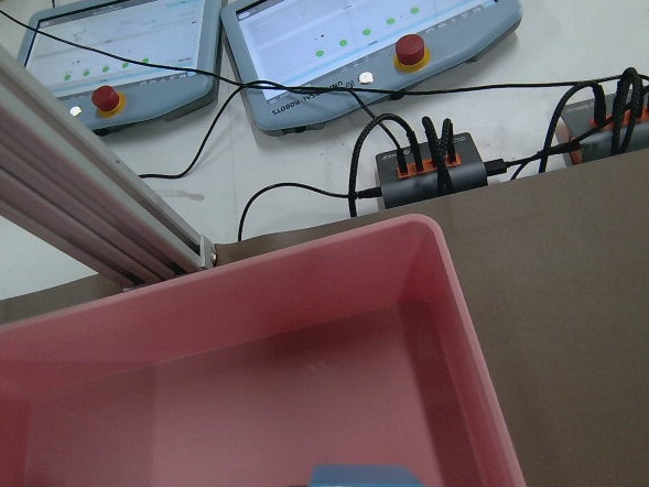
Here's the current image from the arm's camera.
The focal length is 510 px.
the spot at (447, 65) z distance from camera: 51.9 cm
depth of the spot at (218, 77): 58.6 cm
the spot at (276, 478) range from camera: 31.5 cm
